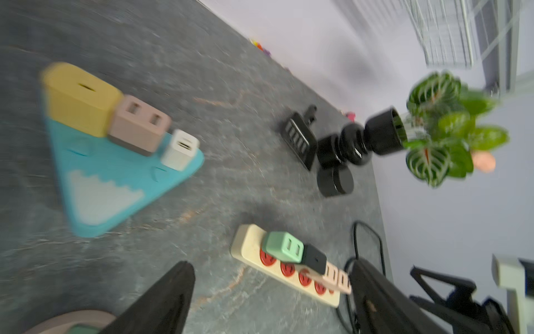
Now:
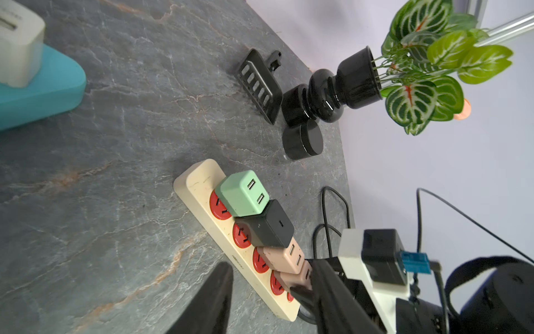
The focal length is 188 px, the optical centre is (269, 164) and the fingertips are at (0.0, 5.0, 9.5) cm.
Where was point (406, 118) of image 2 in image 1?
[424, 173]
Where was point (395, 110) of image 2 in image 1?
[415, 166]
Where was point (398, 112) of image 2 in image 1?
[417, 168]
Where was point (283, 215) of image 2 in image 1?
[317, 252]
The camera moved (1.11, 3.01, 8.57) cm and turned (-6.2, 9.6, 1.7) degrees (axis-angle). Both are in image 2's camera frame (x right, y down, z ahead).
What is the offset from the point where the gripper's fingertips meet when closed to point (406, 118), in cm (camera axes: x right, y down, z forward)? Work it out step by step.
Same point in image 1: (424, 173)
Lens distortion: small, but non-square pixels can throw off triangulation
Depth by eye ≈ 24.8 cm
Right of the camera ≈ 18.1 cm
Down from the camera ≈ -5.7 cm
From the fingertips = (right, down, depth) − fingertips = (18.1, -5.7, 24.8) − (0.0, 5.0, 9.5) = (18.1, -10.7, 15.3) cm
Between the fingers? no
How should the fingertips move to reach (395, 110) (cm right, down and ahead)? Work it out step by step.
Same point in image 1: (415, 166)
Lens distortion: small, but non-square pixels can throw off triangulation
Depth by eye ≈ 25.7 cm
Right of the camera ≈ 17.3 cm
Down from the camera ≈ -6.9 cm
From the fingertips = (right, down, depth) − fingertips = (17.3, -6.9, 25.7) − (0.0, 5.0, 9.5) = (17.3, -11.9, 16.2) cm
Between the fingers? no
